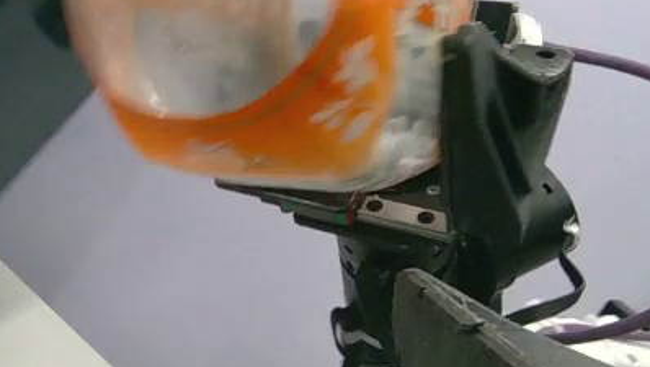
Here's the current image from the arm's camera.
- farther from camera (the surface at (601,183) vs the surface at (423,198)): The surface at (601,183)
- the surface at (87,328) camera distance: 820 mm
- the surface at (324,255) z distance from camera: 804 mm
